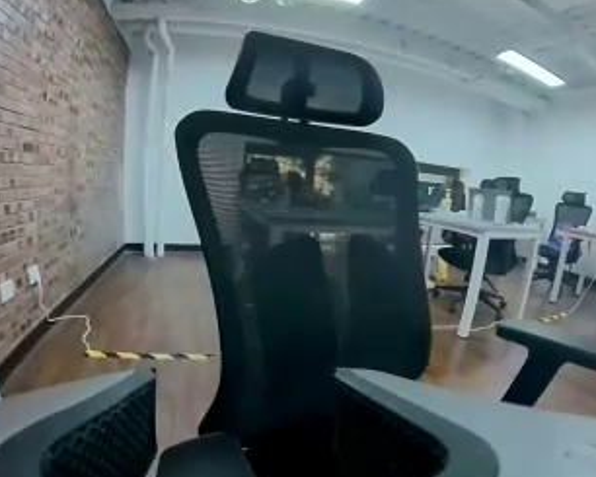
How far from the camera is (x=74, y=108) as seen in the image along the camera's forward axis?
146.1cm

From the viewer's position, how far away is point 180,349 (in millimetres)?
1368

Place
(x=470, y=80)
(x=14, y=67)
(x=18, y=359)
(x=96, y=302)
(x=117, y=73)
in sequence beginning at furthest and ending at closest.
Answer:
(x=470, y=80) > (x=117, y=73) > (x=96, y=302) > (x=18, y=359) > (x=14, y=67)

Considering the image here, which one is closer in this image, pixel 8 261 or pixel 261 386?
pixel 261 386

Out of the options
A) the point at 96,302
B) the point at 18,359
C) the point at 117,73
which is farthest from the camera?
the point at 117,73

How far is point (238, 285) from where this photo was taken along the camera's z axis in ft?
1.372

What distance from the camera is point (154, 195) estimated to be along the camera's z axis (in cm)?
268.1

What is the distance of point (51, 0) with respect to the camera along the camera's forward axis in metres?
0.917

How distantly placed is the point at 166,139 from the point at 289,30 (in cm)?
159.9

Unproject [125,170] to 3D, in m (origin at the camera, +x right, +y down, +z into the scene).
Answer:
(-1.788, -0.724, 2.680)

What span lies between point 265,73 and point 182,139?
8.31 inches

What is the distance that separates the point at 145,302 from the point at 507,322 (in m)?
1.950

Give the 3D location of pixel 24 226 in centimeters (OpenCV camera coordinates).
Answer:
(-128.4, -4.8, 102.2)

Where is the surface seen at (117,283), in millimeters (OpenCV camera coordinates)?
(-1408, 369, 2023)

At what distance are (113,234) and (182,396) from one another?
205.7 cm

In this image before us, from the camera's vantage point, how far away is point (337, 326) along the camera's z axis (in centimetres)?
48.7

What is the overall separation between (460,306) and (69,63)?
3.296m

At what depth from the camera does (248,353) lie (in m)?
0.407

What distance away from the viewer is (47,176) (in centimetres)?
121.8

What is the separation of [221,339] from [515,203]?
7.915ft

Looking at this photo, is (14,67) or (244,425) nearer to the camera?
(244,425)

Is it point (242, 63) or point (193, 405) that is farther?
point (193, 405)

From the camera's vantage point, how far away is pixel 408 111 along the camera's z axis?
142.86 inches
